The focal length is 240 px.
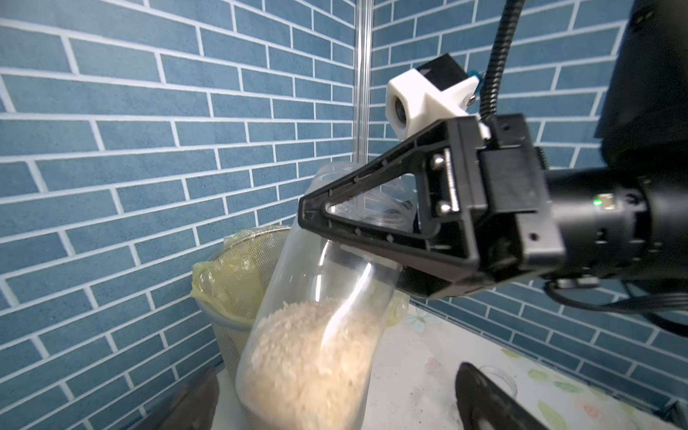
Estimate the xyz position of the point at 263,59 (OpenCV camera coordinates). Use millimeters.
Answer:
(-141, -312, 470)

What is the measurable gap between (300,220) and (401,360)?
1.699ft

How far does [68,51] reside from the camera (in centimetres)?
29.0

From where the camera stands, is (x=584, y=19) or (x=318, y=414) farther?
(x=584, y=19)

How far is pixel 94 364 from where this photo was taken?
0.38 meters

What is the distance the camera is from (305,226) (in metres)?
0.13

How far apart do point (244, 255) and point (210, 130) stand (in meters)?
0.22

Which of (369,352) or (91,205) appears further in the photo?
(91,205)

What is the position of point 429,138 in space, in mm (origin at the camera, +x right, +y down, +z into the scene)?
(46, -43, 120)

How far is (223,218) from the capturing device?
1.582 ft

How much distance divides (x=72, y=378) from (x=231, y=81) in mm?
510

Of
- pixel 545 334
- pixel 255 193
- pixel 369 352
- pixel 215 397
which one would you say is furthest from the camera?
pixel 545 334

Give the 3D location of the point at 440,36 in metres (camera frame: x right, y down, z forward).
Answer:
(0.241, -0.420, 0.558)

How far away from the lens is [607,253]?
4.20 inches

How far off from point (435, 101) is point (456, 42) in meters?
0.57

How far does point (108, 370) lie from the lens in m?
0.39

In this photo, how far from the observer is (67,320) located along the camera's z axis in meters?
0.34

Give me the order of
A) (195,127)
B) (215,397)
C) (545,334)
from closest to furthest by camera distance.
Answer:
(215,397)
(195,127)
(545,334)

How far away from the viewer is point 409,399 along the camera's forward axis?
0.46 metres

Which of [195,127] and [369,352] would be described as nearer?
[369,352]

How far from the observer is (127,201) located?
362 mm

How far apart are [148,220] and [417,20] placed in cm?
70.1

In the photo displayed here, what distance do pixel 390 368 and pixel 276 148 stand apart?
0.51 meters
